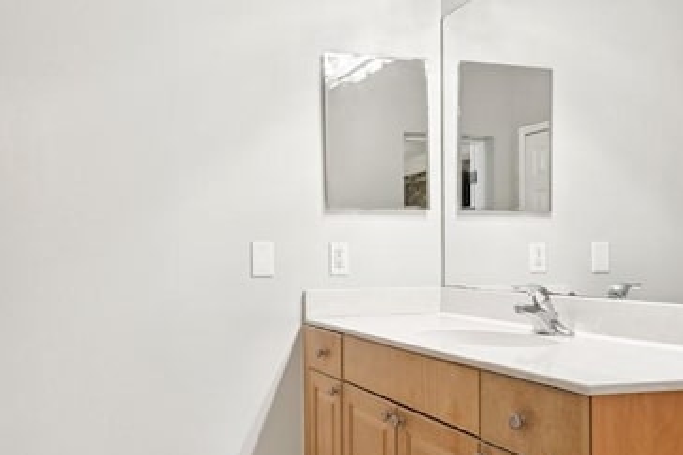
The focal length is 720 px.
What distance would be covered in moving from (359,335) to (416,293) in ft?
2.08

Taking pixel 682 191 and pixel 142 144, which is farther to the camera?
pixel 142 144

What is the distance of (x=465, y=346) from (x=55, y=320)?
1269 millimetres

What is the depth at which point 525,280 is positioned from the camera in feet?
7.52

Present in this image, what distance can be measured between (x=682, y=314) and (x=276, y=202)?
4.20 feet

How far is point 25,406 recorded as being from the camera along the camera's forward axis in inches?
85.1

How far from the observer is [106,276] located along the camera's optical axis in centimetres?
226

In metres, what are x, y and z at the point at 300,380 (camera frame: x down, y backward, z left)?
(0.54, -2.52, 0.15)

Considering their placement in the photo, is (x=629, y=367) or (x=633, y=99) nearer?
(x=629, y=367)

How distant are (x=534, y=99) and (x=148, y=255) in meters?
1.30

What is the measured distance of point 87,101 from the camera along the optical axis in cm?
226

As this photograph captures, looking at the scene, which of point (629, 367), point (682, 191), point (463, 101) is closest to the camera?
point (629, 367)

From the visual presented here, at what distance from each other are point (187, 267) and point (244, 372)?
41 centimetres

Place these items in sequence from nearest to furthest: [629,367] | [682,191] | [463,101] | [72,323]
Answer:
[629,367], [682,191], [72,323], [463,101]

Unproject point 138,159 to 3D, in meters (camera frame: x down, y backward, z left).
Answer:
(-0.22, -2.31, 0.67)

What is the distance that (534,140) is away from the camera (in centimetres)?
227

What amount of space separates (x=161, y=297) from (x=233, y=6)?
1015 millimetres

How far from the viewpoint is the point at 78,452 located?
2.21m

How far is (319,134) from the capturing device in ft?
8.39

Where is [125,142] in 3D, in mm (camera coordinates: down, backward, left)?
(-278, -2302, 706)

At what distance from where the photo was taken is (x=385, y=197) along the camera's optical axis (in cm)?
262

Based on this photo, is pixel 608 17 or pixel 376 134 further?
pixel 376 134

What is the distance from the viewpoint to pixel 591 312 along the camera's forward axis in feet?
6.57
